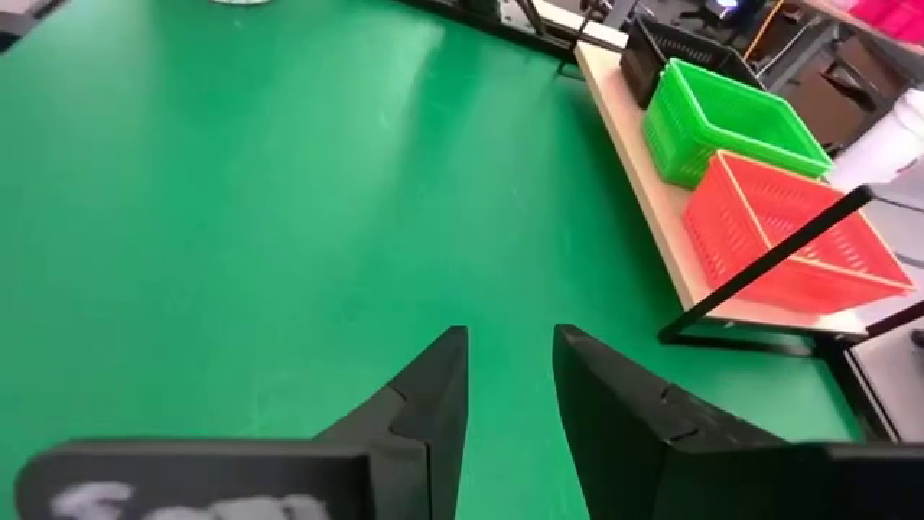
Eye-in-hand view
Which border of the image, left or right, is farther from the shelf board near (661, 197)? Answer: Left.
Someone sharing the camera's viewpoint is told to glance toward the red-orange basket near (861, 280). With 12 o'clock straight ahead, should they glance nearer 9 o'clock or 3 o'clock? Answer: 3 o'clock.
Does the shelf board near (661, 197) come after or before the image centre in a right-to-left scan? Answer: Before.
